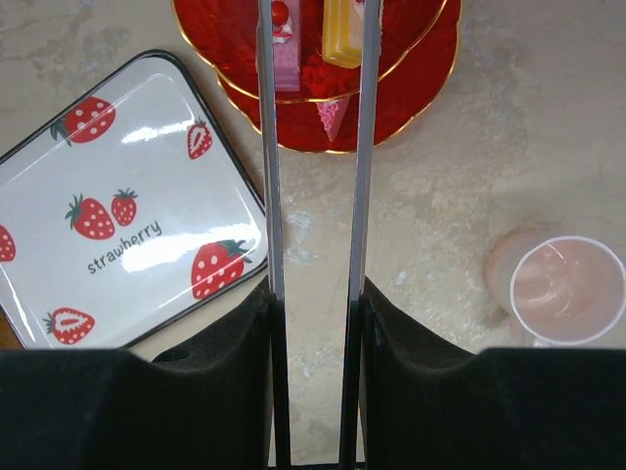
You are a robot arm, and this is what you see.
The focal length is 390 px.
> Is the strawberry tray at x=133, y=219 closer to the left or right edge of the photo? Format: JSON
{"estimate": "left"}
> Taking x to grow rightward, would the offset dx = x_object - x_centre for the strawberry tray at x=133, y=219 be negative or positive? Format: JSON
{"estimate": "negative"}
